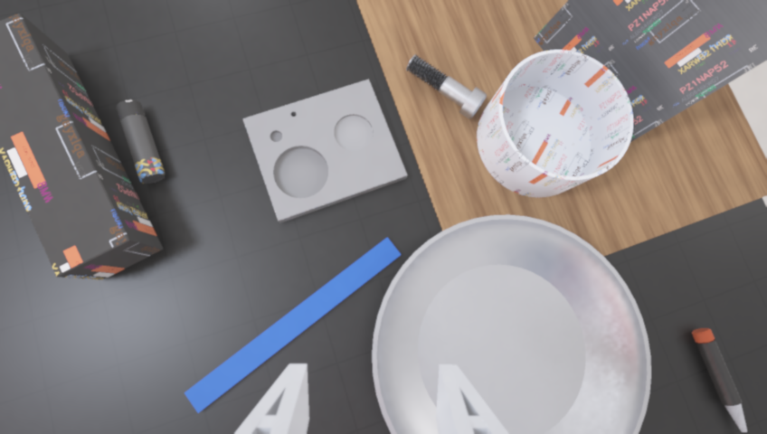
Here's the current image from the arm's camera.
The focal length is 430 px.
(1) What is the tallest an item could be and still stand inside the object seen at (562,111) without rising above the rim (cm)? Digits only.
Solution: 5.3
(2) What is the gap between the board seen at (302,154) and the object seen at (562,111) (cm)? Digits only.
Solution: 6.7
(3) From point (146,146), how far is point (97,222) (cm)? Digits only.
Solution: 7.7
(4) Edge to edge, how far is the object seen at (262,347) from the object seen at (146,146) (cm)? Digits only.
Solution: 14.5
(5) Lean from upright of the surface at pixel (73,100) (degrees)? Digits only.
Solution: 0
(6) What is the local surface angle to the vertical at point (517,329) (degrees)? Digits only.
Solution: 90
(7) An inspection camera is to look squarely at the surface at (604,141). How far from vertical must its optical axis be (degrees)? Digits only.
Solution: 89
